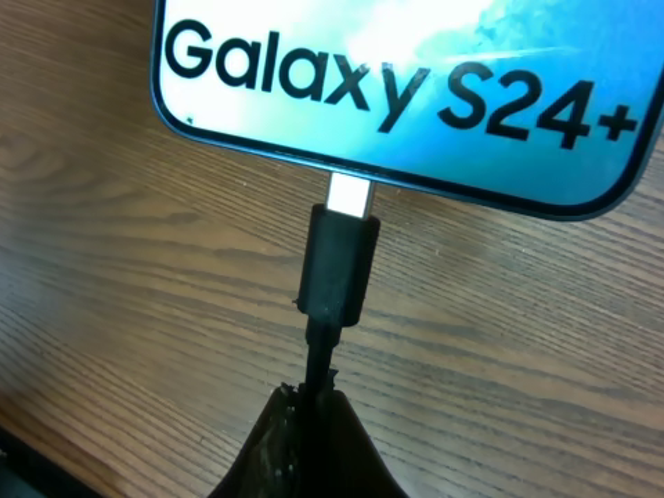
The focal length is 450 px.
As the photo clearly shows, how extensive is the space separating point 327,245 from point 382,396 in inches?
7.47

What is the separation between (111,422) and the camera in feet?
0.983

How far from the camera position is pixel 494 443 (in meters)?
0.233

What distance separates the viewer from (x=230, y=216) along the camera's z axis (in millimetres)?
276

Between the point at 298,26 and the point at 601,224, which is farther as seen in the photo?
the point at 601,224

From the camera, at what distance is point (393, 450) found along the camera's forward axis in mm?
247

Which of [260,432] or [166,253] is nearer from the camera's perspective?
[260,432]

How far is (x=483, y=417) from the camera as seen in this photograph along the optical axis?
0.234 metres

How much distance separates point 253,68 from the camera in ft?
0.223

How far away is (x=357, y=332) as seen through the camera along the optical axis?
0.830 ft

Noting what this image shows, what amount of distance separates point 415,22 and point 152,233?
10.42 inches

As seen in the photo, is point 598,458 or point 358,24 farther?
point 598,458

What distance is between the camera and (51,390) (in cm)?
31.5

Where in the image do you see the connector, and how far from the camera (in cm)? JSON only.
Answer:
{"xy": [340, 263], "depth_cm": 8.0}

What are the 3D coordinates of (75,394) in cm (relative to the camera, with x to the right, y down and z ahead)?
(-18.0, 10.3, 30.9)

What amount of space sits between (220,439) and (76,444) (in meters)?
0.116

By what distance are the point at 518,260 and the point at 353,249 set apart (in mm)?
177

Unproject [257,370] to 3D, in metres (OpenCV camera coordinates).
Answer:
(-0.045, 0.073, 0.270)
